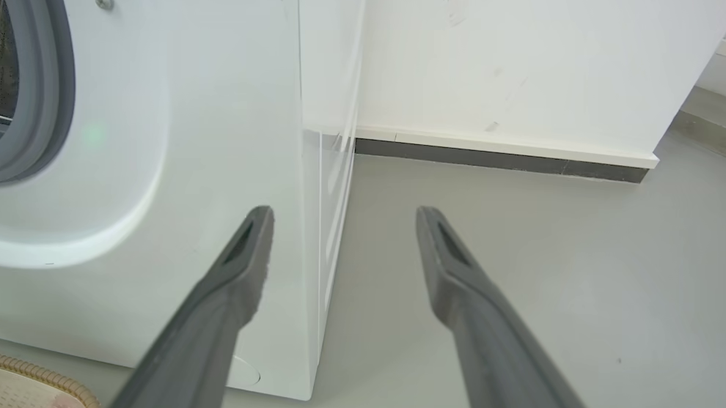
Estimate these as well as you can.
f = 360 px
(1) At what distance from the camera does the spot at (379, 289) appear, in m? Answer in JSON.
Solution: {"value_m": 0.606}
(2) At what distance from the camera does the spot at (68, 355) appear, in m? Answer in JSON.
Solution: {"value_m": 0.457}
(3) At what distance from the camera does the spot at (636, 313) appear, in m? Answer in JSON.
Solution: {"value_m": 0.605}
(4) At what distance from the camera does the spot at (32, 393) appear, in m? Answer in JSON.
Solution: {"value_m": 0.332}
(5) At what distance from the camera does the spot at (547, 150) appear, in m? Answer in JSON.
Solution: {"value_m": 0.827}
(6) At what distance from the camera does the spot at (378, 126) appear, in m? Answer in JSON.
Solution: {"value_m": 0.851}
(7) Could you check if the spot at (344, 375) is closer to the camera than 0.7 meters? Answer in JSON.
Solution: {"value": true}
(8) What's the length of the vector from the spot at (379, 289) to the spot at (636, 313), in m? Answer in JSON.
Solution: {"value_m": 0.419}
